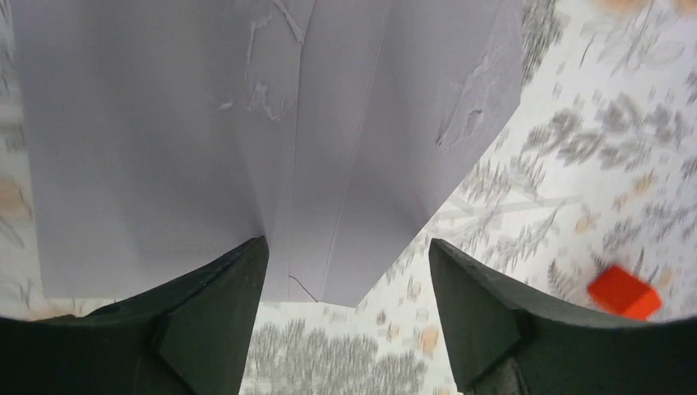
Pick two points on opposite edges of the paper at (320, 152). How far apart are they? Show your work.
True span ≈ 16.9 cm
Endpoints: (30, 152), (482, 152)
Span in pixels = 482 − 30 = 452 px
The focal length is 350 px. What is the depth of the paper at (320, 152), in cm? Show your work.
Distance from the camera = focal length × true span / span in pixels = 350 × 16.9 / 452 = 13.1 cm
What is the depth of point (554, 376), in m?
0.059
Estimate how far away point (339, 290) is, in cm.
17.0
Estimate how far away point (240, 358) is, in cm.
11.6
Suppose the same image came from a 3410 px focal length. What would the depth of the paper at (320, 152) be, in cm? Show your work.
Distance from the camera = focal length × true span / span in pixels = 3410 × 16.9 / 452 = 127.5 cm
